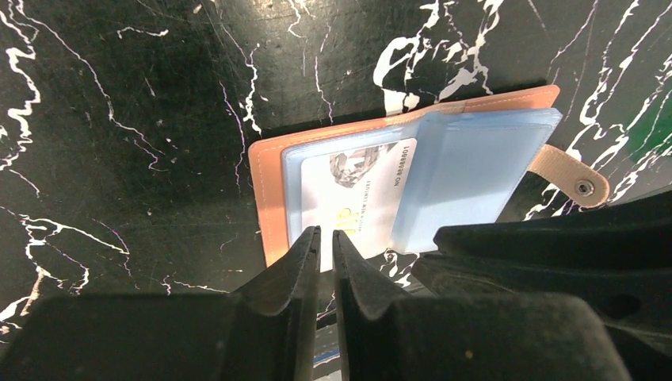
<question>What's the z-distance of the white card located at (357, 194) from the camera? In centimeters, please. Digits only.</question>
<answer>17</answer>
<question>Need depth of pixel (567, 210) from the camera. In centimeters, please. Digits only.</question>
<answer>31</answer>
<question>Next: depth of pixel (483, 141) minus depth of pixel (200, 63). In centimeters, please. Digits only.</question>
<answer>5</answer>
<question>dist pixel (413, 202) to the white card located at (357, 194)? In centimeters, please. Digits only.</question>
<answer>3</answer>
<question>Pixel (413, 202): more than 30 cm from the lens or not? Return a boolean.</question>
<answer>false</answer>
<question>depth from camera for pixel (323, 144)
In centimeters, please. Digits only.</question>
<answer>14</answer>
<question>How far back from the lens is pixel (158, 197)? In centimeters, please. Digits only.</question>
<answer>14</answer>
<question>So how far away from us is pixel (563, 237) in this picture? In centimeters, please. Digits only.</question>
<answer>13</answer>
